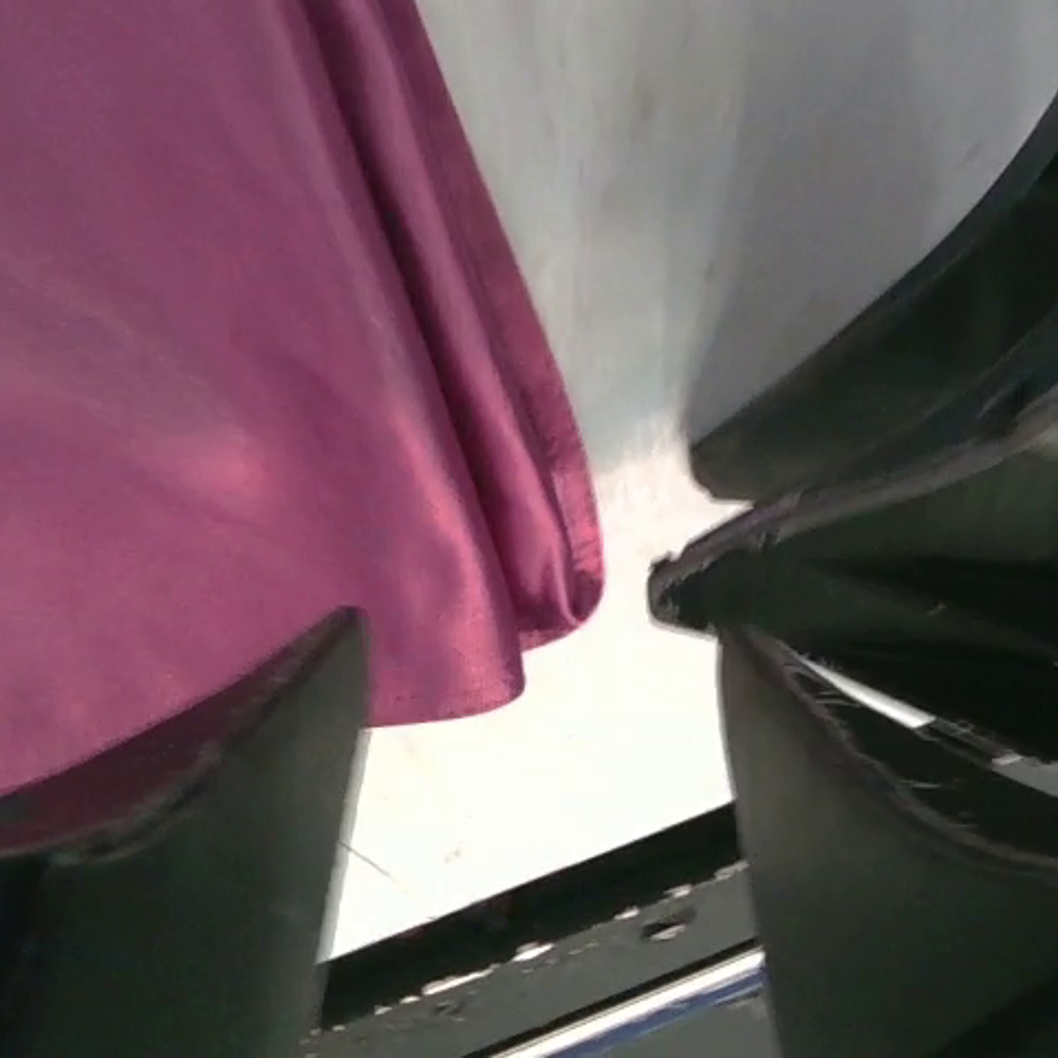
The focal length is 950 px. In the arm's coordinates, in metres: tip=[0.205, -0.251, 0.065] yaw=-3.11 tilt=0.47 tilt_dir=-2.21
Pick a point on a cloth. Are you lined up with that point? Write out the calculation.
Cloth: at (84, 384)
Going straight down, the gripper lands at: (459, 496)
Gap right in the picture: about -0.064 m
Gap up in the picture: about 0.031 m
Picture right, in the arm's axes = (cos(yaw), sin(yaw)) = (cos(-3.11), sin(-3.11)) = (-1.000, -0.032)
Picture up, in the arm's axes = (-sin(yaw), cos(yaw)) = (0.032, -1.000)
Move = gap right * picture right + gap up * picture up = -0.064 * (-1.000, -0.032) + 0.031 * (0.032, -1.000) = (0.065, -0.029) m
New position = tip + move = (0.205, -0.251) + (0.065, -0.029) = (0.270, -0.280) m
Length of the move = sqrt(0.065^2 + (-0.029)^2) = 0.071 m
Lined up (within 0.02 m)? 0.071 >= 0.02, so no
